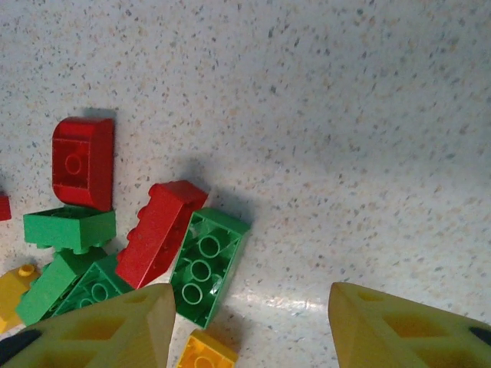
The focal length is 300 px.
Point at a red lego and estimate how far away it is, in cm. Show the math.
Location: (156, 239)
Opposite edges: (129, 283), (185, 180)
Size in the image = √((185 - 129)² + (283 - 180)²) = 117 px
True size ≈ 6.9 cm
Distance from the camera = focal length · true size / size in the image = 300 · 6.9 / 117 = 17.7 cm
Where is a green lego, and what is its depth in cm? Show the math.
Location: (210, 252)
Opposite edges: (187, 318), (223, 213)
Size in the image = √((223 - 187)² + (318 - 213)²) = 111 px
True size ≈ 6.6 cm
Distance from the camera = focal length · true size / size in the image = 300 · 6.6 / 111 = 17.8 cm
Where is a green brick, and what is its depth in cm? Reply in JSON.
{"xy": [55, 283], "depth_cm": 19.4}
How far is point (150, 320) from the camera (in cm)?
7.3
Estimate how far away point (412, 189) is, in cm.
15.6
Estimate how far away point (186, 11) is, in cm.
18.3
